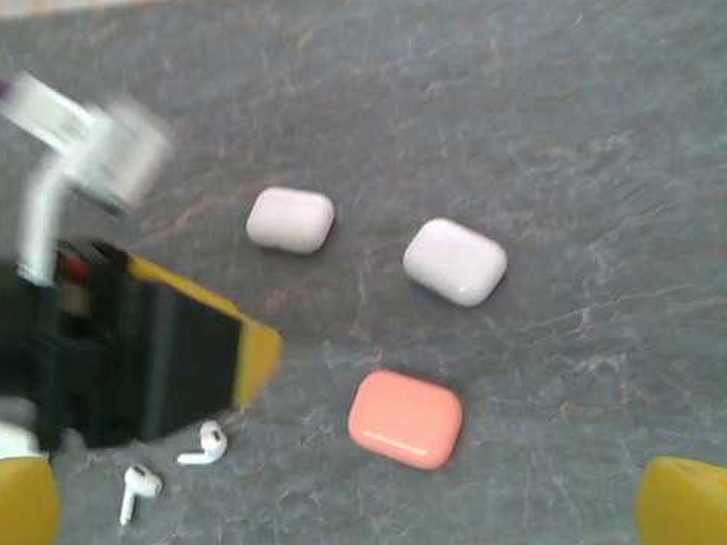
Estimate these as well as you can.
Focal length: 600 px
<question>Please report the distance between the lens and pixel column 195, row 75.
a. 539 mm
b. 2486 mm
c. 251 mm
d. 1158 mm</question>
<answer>a</answer>
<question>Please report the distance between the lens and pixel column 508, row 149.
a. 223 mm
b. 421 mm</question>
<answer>b</answer>
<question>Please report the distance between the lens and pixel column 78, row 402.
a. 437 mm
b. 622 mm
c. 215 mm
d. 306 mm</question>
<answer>c</answer>
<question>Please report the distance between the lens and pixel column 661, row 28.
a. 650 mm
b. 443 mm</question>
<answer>b</answer>
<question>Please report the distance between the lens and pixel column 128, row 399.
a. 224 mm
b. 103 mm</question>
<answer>a</answer>
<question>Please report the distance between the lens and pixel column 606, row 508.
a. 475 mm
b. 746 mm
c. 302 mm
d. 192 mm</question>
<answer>c</answer>
